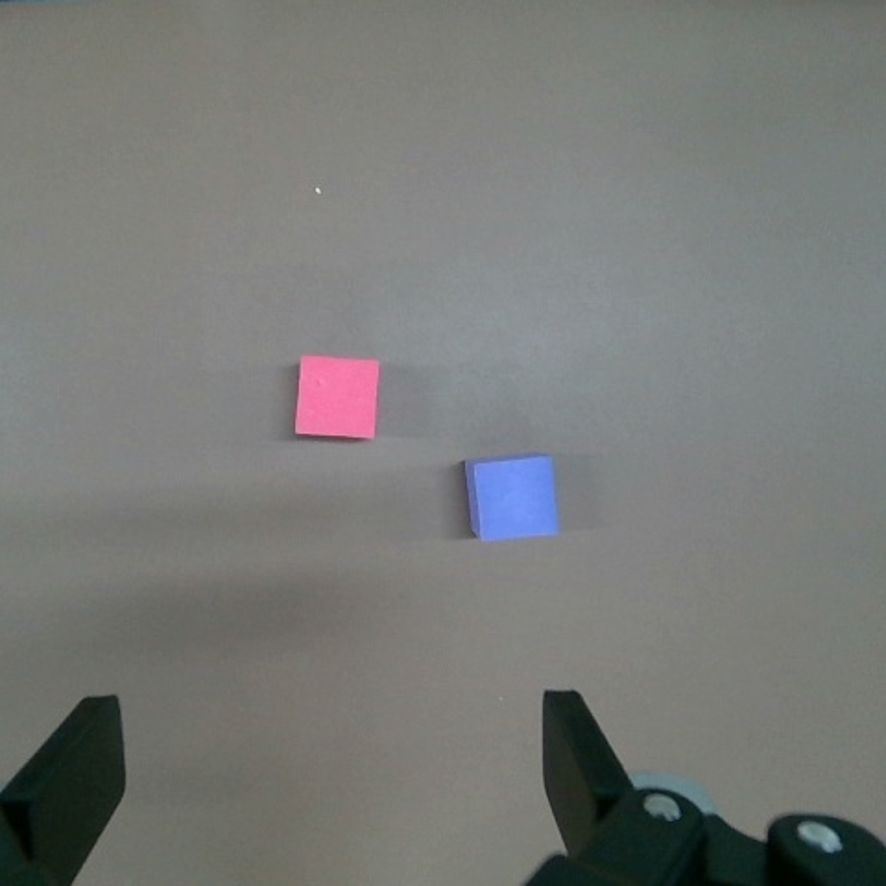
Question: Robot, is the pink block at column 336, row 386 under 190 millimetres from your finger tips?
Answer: No.

